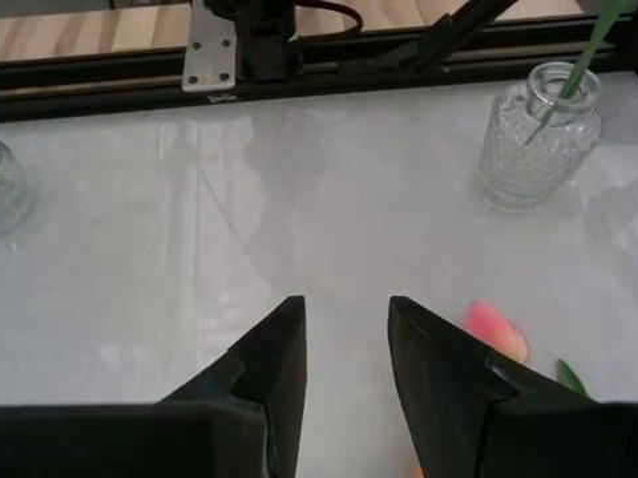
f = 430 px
### Is pixel (49, 222) more in the foreground than pixel (432, 340)?
[1] Yes
[2] No
[2] No

### Is pixel (441, 242) more in the foreground than pixel (255, 90)?
[1] Yes
[2] No
[1] Yes

### Is pixel (286, 424) more in the foreground than pixel (201, 198)?
[1] No
[2] Yes
[2] Yes

### Distance between pixel (432, 340) and pixel (49, 222) please
[1] 4.7in
[2] 2.7in
[3] 8.2in
[4] 14.3in
[4] 14.3in

